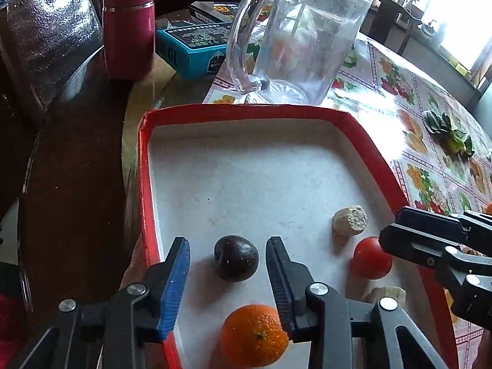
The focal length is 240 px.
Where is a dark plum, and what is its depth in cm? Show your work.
Location: (236, 257)
Opposite edges: (232, 234), (241, 281)
Size in pixels = √((241 - 232)² + (281 - 234)²) = 48 px
Physical size ≈ 2.8 cm
Depth = focal length × physical size / size in pixels = 240 × 2.8 / 48 = 14.0 cm
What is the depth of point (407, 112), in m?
0.315
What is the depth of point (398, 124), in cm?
29.1
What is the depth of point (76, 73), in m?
0.290
